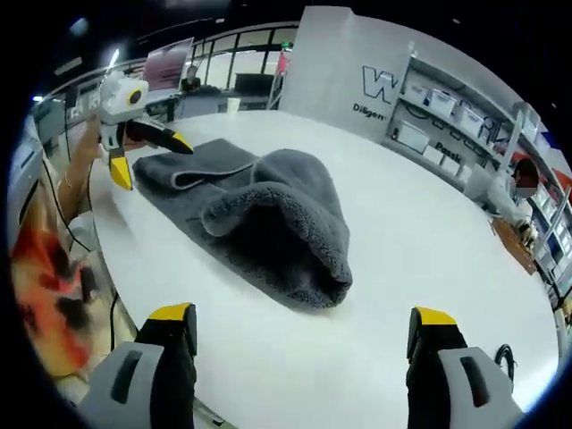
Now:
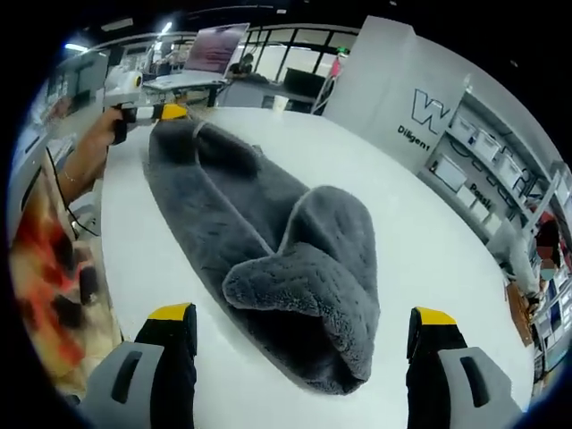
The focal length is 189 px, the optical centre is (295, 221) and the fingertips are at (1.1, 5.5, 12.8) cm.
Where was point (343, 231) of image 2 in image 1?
[300, 178]
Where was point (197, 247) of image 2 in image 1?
[179, 209]
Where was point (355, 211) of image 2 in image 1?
[309, 164]
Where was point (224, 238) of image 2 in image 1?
[201, 197]
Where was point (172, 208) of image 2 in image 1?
[154, 191]
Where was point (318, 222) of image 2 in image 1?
[275, 172]
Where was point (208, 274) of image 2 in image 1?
[190, 225]
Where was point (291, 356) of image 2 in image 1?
[269, 269]
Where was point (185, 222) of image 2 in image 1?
[166, 196]
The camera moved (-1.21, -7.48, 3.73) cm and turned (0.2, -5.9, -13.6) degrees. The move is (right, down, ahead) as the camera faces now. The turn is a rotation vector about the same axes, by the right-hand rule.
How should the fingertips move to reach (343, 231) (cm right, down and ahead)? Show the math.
Same point in image 1: (300, 178)
Lens distortion: small
With the camera's turn undone = (300, 178) rotated by (-0.2, 5.9, 13.6) degrees = (329, 183)
Shift in y = 183 - 231 = -48 px
Pixels from centre = 183 - 221 = -38 px
Depth = (focal length · move down - pixels from centre · move ahead) / shift = (189 · (-7.48) - (-38) · 3.73) / (-48) = (-1413.72 - (-141.74)) / (-48) = -1271.98 / (-48) = 26.5 cm
Right of the camera ≈ 6.9 cm
Down from the camera ≈ 1.5 cm
From the fingertips = (right, down, depth) - fingertips = (6.9, 1.5, 26.5) - (1.1, 5.5, 12.8) = (5.8, -4.0, 13.7) cm
If I closed now, would that point be between the fingertips? no
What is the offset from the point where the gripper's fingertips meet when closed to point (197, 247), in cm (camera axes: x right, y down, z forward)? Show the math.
Same point in image 1: (179, 209)
Lens distortion: too large to triangulate
Estimated depth ≈ 19.0 cm
Right of the camera ≈ -10.9 cm
Down from the camera ≈ 2.9 cm
From the fingertips = (right, down, depth) - fingertips = (-10.9, 2.9, 19.0) - (1.1, 5.5, 12.8) = (-12.0, -2.6, 6.2) cm
If I closed now, would that point be between the fingertips? no
